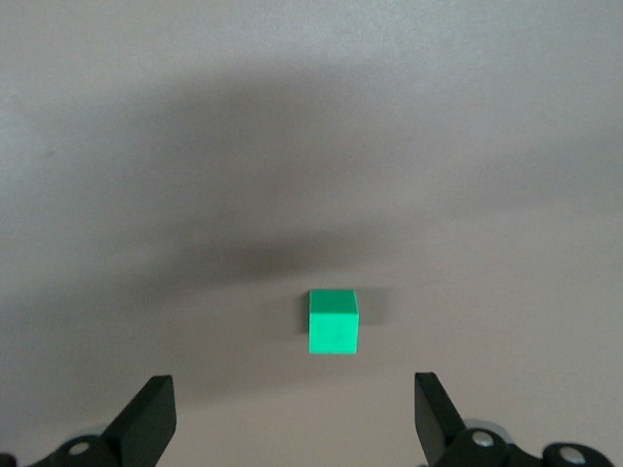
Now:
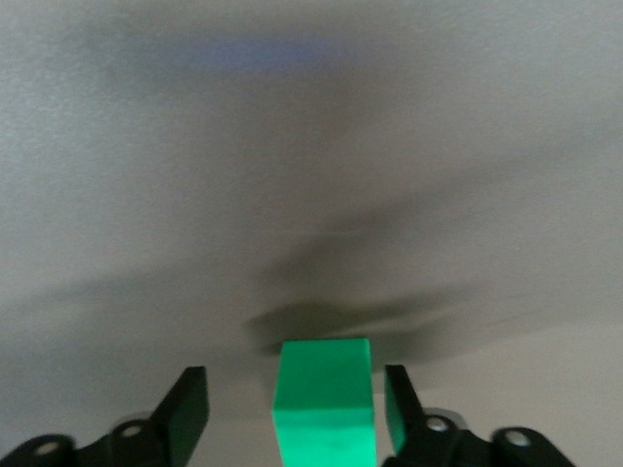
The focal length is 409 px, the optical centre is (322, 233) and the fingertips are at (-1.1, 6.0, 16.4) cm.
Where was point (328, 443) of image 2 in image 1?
[334, 335]
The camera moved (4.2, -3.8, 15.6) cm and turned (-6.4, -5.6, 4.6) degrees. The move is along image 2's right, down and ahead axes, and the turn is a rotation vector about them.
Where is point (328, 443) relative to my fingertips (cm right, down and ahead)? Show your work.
Match in image 1: (334, 335)
Lens distortion: small
With the camera's turn undone = (334, 335) rotated by (6.4, 5.6, -4.6) degrees = (380, 285)
Parallax in y = 285 − 443 = -158 px
Pixels from centre = 285 − 233 = 52 px
Depth = (focal length × move down − pixels from centre × move ahead) / parallax = (409 × (-3.8) − 52 × 15.6) / (-158) = (-1554.2 − 811.2) / (-158) = -2365.4 / (-158) = 15.0 cm
Right of the camera = (x − centre x) × depth / focal length = (328 − 322) × 15.0 / 409 = 0.2 cm
Down from the camera = (y − centre y) × depth / focal length = (443 − 233) × 15.0 / 409 = 7.7 cm
From the fingertips = (right, down, depth) − fingertips = (0.2, 7.7, 15.0) − (-1.1, 6.0, 16.4) = (1.3, 1.7, -1.4) cm
Would the fingertips close on that exact spot? maybe
